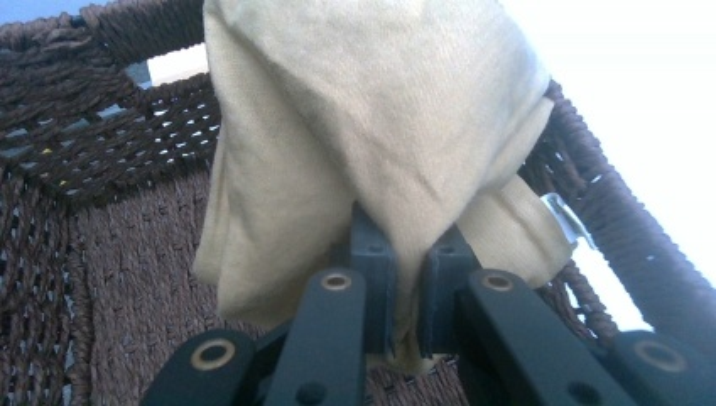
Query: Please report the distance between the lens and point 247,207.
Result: 10.3 cm
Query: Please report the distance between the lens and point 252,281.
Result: 11.2 cm
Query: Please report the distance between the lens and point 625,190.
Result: 12.7 cm
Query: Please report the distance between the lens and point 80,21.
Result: 15.3 cm
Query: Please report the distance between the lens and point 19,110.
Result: 17.5 cm
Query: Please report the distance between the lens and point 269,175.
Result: 10.0 cm
